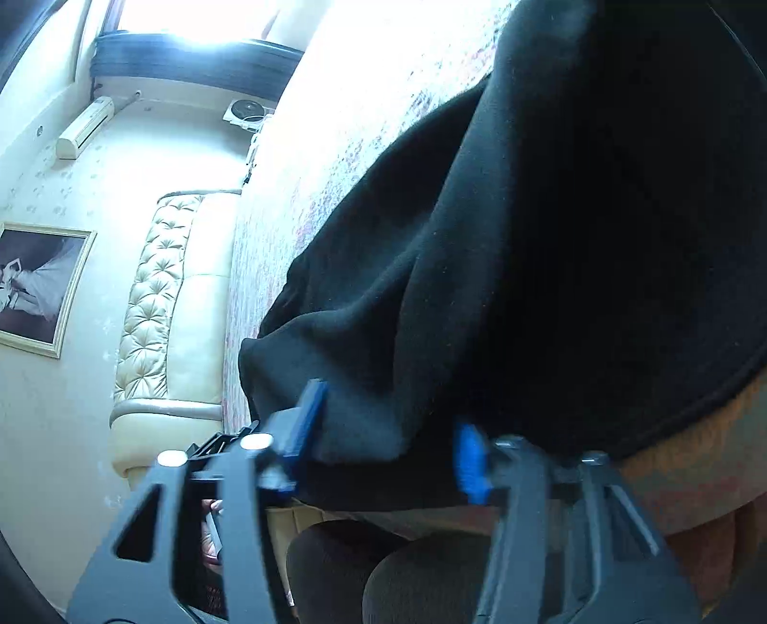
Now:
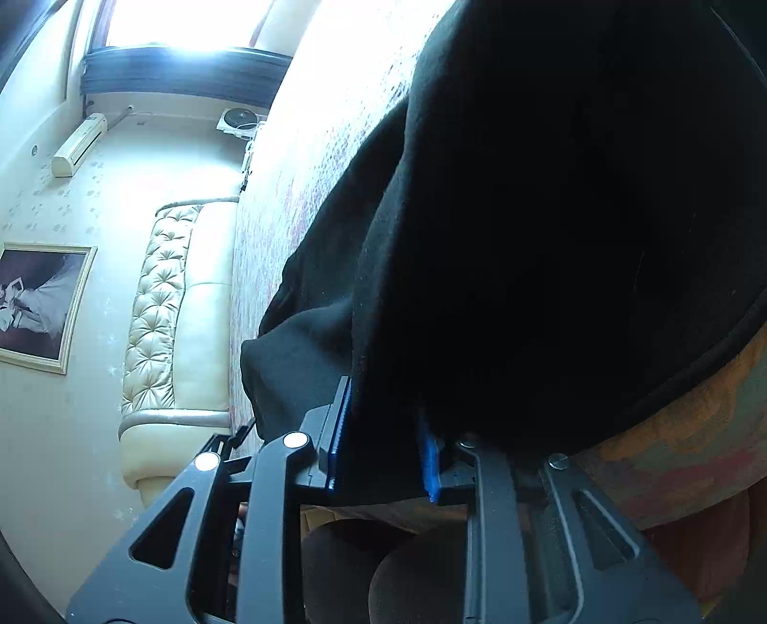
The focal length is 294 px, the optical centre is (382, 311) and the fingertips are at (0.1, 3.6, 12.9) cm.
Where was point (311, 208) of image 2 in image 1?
[319, 209]
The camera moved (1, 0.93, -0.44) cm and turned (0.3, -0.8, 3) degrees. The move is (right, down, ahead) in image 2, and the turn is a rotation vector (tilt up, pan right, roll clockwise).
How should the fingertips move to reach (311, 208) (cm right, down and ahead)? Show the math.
In image 1: (319, 209)
Lens distortion: small
With the camera's turn undone = (319, 209) rotated by (-0.3, 0.8, -3) degrees = (318, 214)
Parallax in x = 318 - 311 = 7 px, too small to triangulate
Depth by eye ≈ 32.9 cm
Right of the camera ≈ -8.5 cm
Down from the camera ≈ -12.3 cm
Offset = (right, down, depth) - fingertips = (-8.5, -12.3, 32.9) - (0.1, 3.6, 12.9) = (-8.6, -15.9, 20.0) cm
Between the fingers? no
